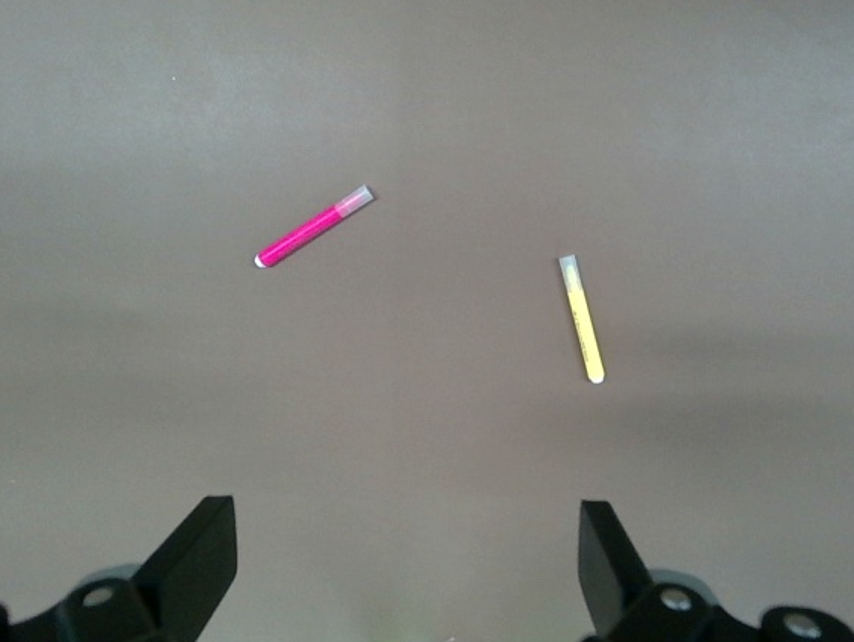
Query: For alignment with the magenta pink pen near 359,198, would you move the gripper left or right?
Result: left
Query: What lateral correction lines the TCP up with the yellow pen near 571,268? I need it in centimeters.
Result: right 13.3 cm
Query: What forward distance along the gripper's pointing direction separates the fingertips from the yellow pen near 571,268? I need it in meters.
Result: approximately 0.424 m
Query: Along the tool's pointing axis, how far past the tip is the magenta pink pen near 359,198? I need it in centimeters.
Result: approximately 42.5 cm
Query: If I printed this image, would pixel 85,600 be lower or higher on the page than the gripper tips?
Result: lower
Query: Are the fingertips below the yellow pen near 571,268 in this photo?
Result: yes
